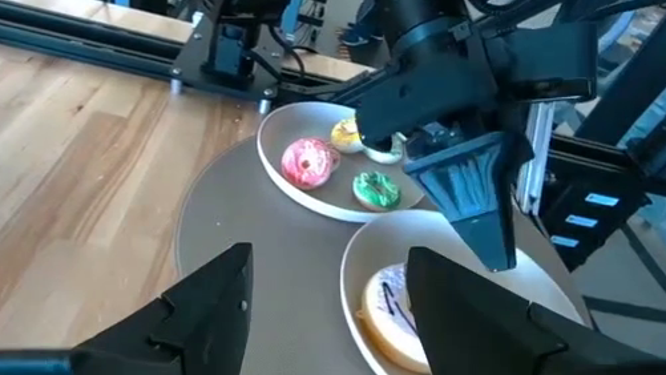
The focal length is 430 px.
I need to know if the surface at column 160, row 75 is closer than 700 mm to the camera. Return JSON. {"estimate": true}
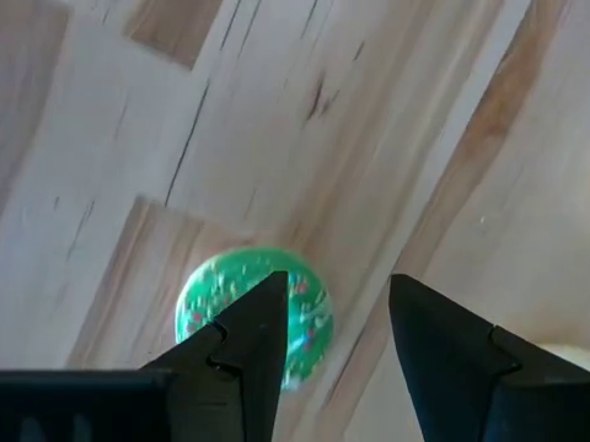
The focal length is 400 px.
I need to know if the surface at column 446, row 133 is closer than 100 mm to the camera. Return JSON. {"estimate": false}
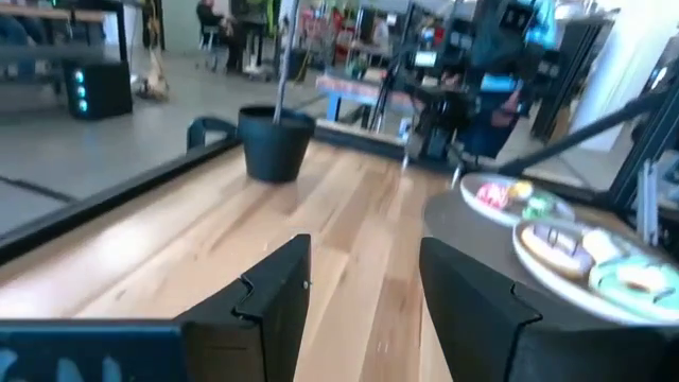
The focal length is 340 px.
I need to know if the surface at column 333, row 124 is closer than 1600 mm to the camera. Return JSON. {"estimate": true}
